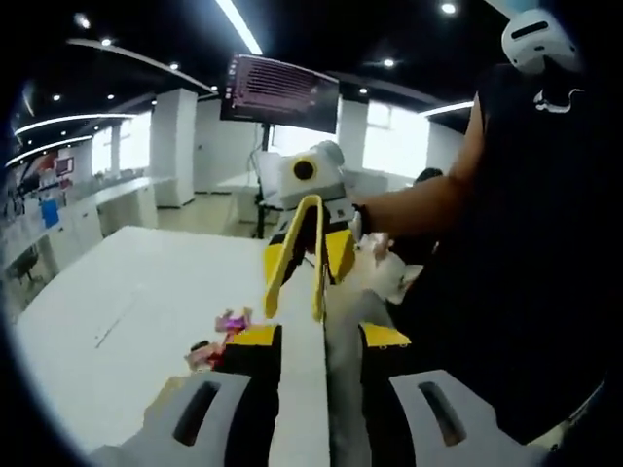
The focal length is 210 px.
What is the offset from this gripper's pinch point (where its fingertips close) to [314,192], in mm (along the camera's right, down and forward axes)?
(-1, -102, 107)

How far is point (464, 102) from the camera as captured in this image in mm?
2514

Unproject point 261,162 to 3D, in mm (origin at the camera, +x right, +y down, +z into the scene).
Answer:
(-275, -359, 924)

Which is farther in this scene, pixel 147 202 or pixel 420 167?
pixel 420 167

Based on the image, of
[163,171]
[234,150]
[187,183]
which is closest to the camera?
[163,171]

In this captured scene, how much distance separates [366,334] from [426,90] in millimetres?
4450

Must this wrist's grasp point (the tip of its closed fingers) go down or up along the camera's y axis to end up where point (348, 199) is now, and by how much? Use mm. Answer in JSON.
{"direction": "up", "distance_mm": 93}

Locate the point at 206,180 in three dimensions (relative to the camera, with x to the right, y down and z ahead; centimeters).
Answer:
(-273.4, -138.8, 438.3)

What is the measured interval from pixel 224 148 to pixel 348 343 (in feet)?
16.235

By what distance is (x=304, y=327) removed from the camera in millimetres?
476

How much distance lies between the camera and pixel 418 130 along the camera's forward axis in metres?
4.036

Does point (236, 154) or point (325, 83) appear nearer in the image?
point (325, 83)

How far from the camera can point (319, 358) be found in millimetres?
393

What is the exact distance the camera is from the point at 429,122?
3.912 metres

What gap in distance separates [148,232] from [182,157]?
142.19 inches

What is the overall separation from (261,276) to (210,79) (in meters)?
4.416

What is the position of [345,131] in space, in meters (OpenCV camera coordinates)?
(0.599, -2.341, 4.125)

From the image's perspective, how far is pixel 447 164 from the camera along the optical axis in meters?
4.282

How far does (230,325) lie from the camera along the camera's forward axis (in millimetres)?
426

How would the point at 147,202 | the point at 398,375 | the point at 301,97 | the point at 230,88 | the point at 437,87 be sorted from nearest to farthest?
1. the point at 398,375
2. the point at 230,88
3. the point at 301,97
4. the point at 147,202
5. the point at 437,87

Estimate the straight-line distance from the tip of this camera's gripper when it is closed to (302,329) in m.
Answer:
0.392

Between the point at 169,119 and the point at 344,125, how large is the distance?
3.814 meters

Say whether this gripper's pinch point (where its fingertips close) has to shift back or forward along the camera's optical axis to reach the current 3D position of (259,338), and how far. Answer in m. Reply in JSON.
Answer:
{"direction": "back", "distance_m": 0.040}

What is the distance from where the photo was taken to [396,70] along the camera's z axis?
243.8cm

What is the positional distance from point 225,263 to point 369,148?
173.17 inches

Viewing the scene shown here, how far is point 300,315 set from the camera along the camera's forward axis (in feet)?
1.685

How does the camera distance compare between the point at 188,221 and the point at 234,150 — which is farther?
the point at 234,150
